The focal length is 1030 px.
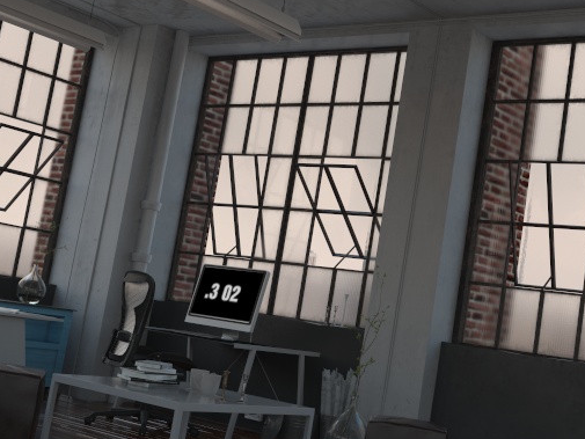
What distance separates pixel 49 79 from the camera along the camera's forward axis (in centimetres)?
935

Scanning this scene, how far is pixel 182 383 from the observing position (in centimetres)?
608

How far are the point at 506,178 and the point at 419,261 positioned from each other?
2.85ft

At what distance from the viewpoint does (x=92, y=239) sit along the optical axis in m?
9.16

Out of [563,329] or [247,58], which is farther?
[247,58]

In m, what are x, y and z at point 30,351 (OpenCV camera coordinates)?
(-2.07, 1.05, 8.51)

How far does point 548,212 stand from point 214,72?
3.79 metres

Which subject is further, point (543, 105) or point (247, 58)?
point (247, 58)

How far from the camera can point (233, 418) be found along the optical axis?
722 cm

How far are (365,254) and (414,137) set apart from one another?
129 centimetres

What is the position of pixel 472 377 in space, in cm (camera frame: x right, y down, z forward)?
(123, 109, 703)

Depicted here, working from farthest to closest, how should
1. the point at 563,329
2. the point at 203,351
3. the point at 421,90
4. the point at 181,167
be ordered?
the point at 181,167 > the point at 203,351 > the point at 421,90 > the point at 563,329

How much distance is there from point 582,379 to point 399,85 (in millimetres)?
2833

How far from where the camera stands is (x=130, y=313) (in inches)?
292

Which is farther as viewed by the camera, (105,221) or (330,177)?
(105,221)

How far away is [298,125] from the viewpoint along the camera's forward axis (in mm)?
8691

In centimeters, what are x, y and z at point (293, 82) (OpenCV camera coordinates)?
(1, -118, 886)

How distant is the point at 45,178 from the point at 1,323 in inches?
121

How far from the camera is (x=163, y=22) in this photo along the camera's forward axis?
9.02 meters

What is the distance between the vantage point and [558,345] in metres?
6.81

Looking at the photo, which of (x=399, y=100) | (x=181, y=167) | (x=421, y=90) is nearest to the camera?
(x=421, y=90)

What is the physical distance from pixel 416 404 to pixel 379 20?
2925mm

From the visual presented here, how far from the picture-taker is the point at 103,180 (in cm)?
921
